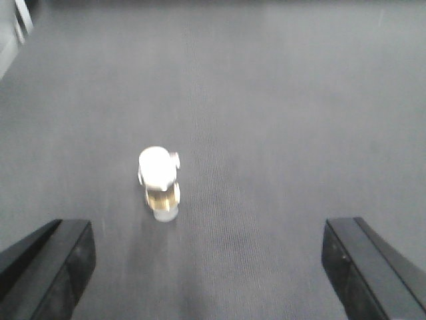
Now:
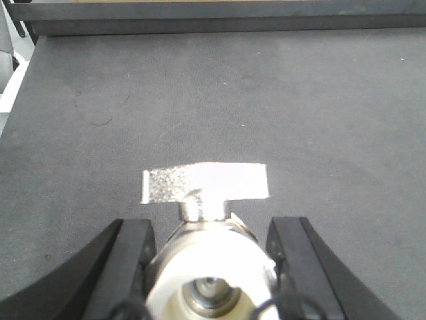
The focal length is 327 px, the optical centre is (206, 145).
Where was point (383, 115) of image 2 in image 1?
[361, 57]
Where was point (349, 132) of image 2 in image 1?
[329, 69]
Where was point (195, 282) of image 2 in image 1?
out of view
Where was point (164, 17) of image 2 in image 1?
out of view
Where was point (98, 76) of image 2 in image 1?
[94, 30]
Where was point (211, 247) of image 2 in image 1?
out of view
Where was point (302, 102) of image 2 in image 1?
[285, 48]
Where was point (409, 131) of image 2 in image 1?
[386, 69]
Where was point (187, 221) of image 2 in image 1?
moved
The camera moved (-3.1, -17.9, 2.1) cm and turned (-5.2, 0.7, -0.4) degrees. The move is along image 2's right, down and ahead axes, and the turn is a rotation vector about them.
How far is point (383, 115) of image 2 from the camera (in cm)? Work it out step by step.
In image 1: (361, 57)
Lens distortion: small
Corrected for the turn = (361, 57) rotated by (5.2, -0.7, 0.4) degrees = (361, 26)
Shift in y = 26 - 115 = -89 px
Pixels from centre = 26 - 145 = -119 px
Depth = (focal length · move down - pixels from centre · move ahead) / shift = (327 · (-17.9) - (-119) · 2.1) / (-89) = (-5853.3 - (-249.9)) / (-89) = -5603.4 / (-89) = 63.0 cm
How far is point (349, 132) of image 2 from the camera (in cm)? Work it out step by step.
In image 1: (329, 69)
Lens distortion: small
Corrected for the turn = (329, 69) rotated by (5.2, -0.7, 0.4) degrees = (328, 38)
Shift in y = 38 - 132 = -94 px
Pixels from centre = 38 - 145 = -107 px
Depth = (focal length · move down - pixels from centre · move ahead) / shift = (327 · (-17.9) - (-107) · 2.1) / (-94) = (-5853.3 - (-224.7)) / (-94) = -5628.6 / (-94) = 59.9 cm
